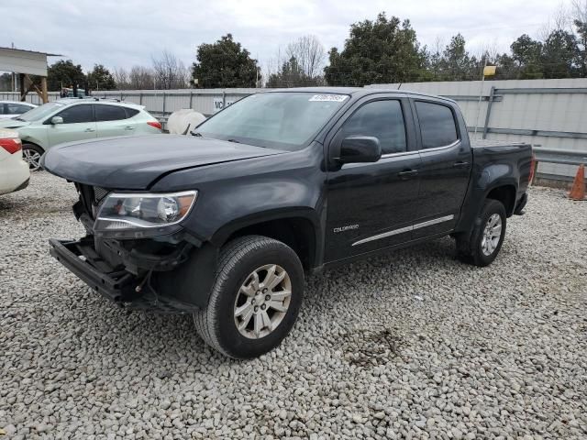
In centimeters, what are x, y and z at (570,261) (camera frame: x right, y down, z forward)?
(343, 52, 561)

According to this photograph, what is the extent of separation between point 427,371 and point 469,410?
40cm

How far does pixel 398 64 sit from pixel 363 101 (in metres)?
24.0

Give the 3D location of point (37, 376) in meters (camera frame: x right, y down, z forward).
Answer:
(-1.59, 0.97, 2.80)

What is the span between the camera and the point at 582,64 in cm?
2748

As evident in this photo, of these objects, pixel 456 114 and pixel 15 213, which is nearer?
pixel 456 114

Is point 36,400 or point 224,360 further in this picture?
point 224,360

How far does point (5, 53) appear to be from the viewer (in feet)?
57.0

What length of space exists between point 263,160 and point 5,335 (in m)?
2.21

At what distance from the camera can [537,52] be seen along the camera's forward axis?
112 feet

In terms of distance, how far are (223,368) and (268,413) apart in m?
0.50

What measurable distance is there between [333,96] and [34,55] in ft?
60.8

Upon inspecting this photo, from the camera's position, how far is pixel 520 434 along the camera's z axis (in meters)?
2.58

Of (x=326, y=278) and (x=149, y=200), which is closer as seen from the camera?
(x=149, y=200)

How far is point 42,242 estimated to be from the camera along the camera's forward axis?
520 centimetres

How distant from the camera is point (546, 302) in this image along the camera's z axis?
172 inches

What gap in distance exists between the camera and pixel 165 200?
2.54m

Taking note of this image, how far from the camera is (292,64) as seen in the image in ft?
126

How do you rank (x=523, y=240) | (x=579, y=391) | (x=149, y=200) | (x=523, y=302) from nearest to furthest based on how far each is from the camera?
(x=149, y=200) → (x=579, y=391) → (x=523, y=302) → (x=523, y=240)

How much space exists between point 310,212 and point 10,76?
65.5 meters

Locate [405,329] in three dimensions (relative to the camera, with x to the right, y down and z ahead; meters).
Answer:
(0.91, 0.89, 3.68)

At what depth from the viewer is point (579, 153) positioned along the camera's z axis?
9875 mm

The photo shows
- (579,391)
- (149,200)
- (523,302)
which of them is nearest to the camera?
(149,200)
